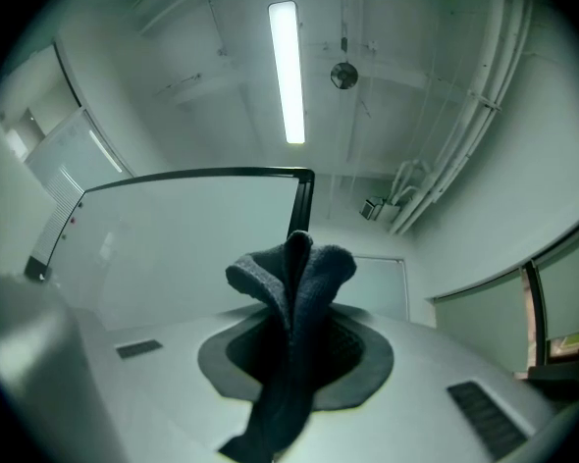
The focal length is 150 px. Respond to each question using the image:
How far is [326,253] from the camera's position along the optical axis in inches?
3.52

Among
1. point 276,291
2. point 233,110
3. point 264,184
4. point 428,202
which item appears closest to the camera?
point 276,291

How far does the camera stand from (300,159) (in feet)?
7.658

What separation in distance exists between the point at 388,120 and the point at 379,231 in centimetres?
163.7

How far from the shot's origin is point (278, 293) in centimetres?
8.2

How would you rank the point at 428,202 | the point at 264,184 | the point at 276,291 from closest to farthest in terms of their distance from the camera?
the point at 276,291, the point at 264,184, the point at 428,202

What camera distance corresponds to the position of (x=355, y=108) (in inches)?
56.66

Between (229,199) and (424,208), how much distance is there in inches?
84.51

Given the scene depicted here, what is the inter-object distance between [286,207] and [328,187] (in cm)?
268.8

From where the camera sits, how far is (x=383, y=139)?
5.513 feet

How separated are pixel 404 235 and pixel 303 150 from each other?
2124 millimetres

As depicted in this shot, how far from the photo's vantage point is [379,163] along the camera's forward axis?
2.010 metres

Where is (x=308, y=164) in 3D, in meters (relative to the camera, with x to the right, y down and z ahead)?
(0.322, -1.154, 2.388)

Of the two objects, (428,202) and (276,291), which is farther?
(428,202)

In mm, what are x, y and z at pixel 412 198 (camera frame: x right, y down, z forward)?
(1519, -403, 1475)

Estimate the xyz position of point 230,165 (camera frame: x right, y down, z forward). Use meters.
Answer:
(-1.177, -1.295, 2.672)

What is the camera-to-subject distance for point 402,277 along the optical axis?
1.721 meters

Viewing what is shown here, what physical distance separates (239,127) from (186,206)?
247.1 cm

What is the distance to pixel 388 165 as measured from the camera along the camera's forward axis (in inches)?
78.04

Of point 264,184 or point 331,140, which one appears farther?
point 331,140

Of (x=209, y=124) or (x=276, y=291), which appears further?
(x=209, y=124)

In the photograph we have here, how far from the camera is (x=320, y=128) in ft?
5.942

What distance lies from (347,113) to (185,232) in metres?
2.231
